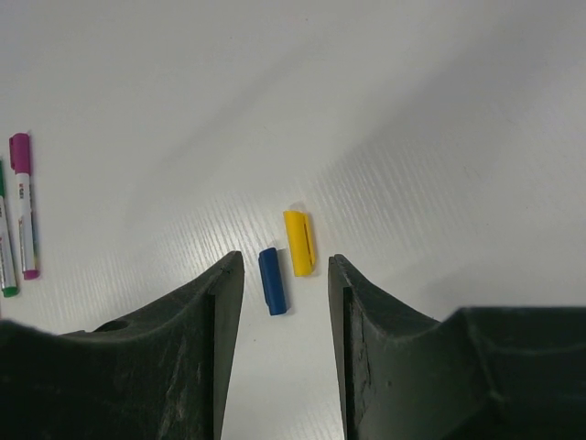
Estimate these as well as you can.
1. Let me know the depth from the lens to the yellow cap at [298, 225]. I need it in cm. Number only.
22.6
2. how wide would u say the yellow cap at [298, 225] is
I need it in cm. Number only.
1.4
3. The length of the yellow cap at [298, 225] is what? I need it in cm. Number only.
4.0
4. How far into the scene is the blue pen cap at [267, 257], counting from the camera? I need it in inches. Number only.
9.0
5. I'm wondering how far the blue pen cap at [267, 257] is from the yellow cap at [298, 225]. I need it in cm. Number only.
2.8
